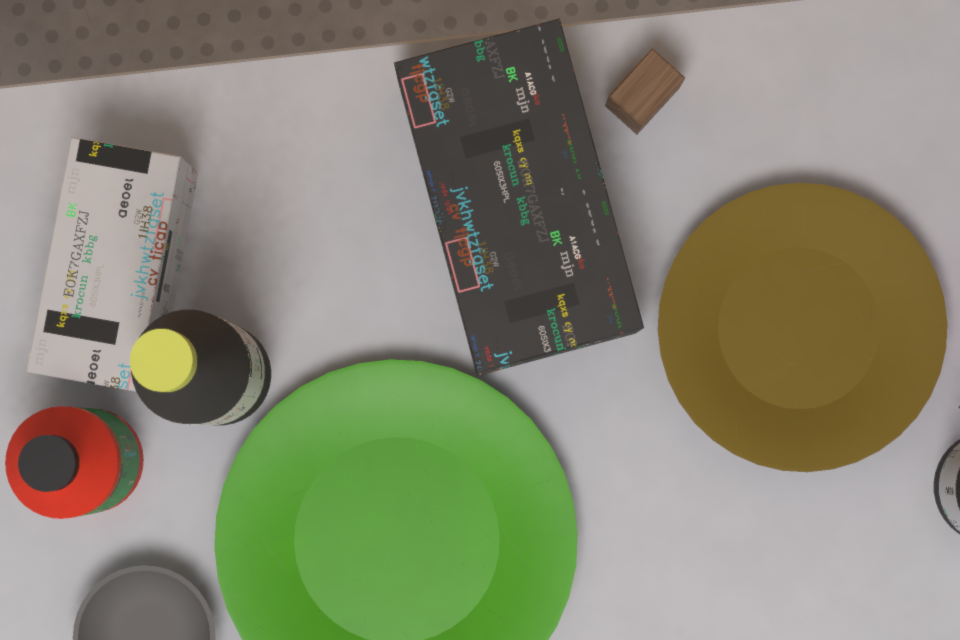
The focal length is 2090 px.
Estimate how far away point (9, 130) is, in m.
1.237
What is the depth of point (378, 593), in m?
1.218
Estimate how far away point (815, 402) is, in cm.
122.5
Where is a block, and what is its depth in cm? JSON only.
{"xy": [644, 91], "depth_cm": 120.0}
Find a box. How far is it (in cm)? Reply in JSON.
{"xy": [518, 197], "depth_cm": 116.8}
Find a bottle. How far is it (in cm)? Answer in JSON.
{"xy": [73, 461], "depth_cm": 109.8}
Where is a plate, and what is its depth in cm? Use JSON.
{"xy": [802, 327], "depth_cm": 122.7}
